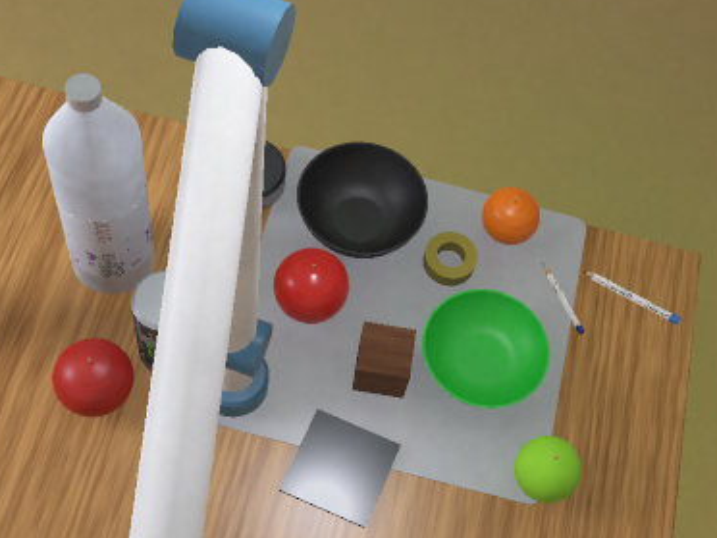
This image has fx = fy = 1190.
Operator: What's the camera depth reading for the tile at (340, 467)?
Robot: Depth: 122cm.
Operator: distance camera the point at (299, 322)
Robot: Close to 129cm.
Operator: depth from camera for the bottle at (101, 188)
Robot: Depth: 110cm.
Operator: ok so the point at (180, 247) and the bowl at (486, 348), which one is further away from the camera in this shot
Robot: the bowl at (486, 348)
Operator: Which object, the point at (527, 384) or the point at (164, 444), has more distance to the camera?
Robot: Farther: the point at (527, 384)
